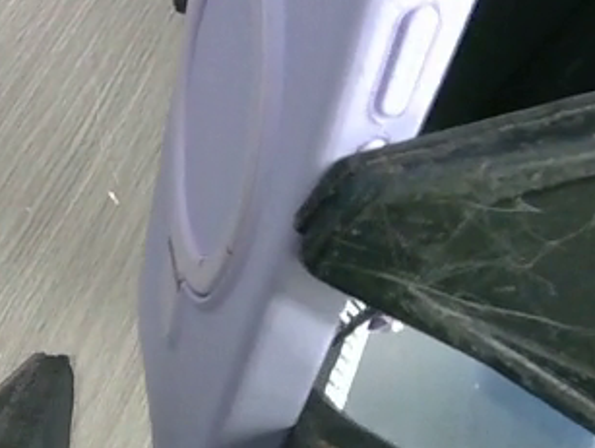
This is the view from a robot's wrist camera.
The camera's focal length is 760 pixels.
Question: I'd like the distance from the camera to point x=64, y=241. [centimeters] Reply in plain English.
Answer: Approximately 38.8 cm.

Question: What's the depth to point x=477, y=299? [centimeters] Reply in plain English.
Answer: Around 8.7 cm.

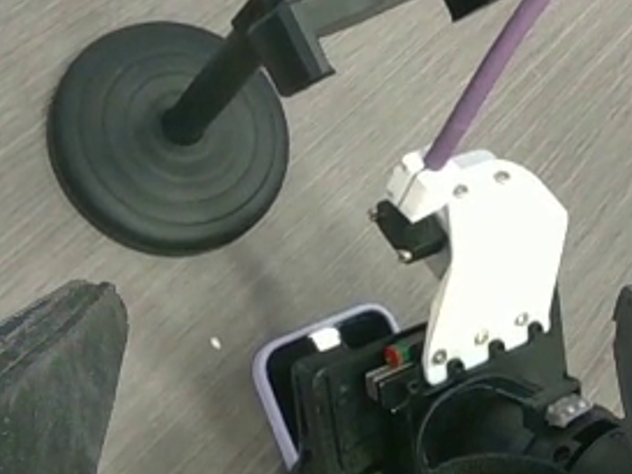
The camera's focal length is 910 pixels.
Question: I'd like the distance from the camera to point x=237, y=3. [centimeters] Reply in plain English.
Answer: Approximately 46.6 cm.

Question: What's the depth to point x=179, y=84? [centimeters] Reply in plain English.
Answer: Around 42.5 cm.

